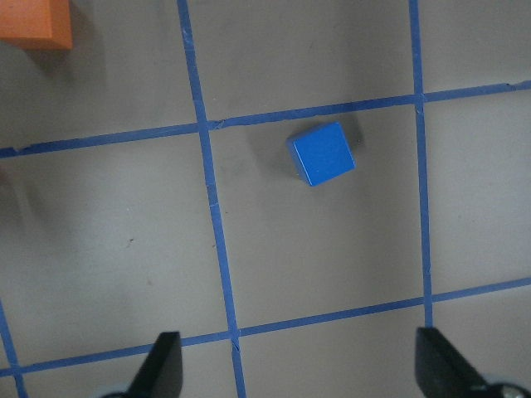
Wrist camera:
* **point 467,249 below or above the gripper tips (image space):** above
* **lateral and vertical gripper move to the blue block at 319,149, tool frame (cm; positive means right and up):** +3.8, +8.1
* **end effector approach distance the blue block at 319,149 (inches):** 8.7
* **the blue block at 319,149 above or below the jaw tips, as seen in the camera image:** above
